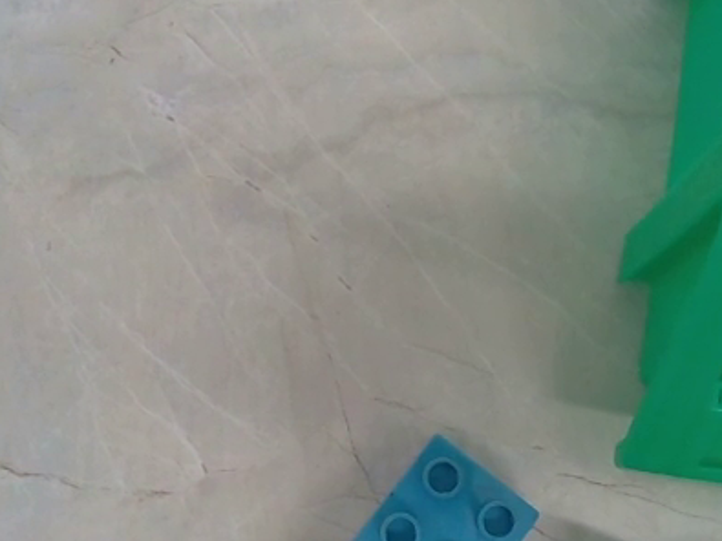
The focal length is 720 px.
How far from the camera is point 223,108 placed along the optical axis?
0.22m

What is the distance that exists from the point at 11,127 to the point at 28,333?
62 millimetres

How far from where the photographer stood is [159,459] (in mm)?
191

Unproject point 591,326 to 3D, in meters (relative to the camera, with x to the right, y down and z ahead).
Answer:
(0.063, 0.015, 0.193)

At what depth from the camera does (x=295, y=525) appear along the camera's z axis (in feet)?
0.60

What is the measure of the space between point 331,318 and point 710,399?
0.324 ft

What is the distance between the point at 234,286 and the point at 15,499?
81mm

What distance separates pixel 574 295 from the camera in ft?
0.64

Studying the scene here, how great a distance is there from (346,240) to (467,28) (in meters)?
0.07

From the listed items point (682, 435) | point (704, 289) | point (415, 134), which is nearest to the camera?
point (704, 289)

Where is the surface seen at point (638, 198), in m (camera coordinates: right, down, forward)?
(0.079, -0.021, 0.202)

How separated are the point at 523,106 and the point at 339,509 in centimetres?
12.5

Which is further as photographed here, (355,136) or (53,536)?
(355,136)

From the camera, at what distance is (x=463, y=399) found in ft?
0.62

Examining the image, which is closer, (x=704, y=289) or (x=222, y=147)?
(x=704, y=289)

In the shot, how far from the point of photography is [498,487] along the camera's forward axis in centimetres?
16.4

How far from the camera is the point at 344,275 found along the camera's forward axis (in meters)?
0.20

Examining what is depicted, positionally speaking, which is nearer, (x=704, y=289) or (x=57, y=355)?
(x=704, y=289)

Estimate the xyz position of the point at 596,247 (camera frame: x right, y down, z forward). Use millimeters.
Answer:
(66, -6, 199)

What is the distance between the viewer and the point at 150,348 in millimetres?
199

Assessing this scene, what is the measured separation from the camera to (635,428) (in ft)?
0.49

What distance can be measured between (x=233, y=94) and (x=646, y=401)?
0.14 meters

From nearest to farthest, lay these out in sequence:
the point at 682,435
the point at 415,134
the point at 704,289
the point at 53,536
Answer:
the point at 704,289
the point at 682,435
the point at 53,536
the point at 415,134
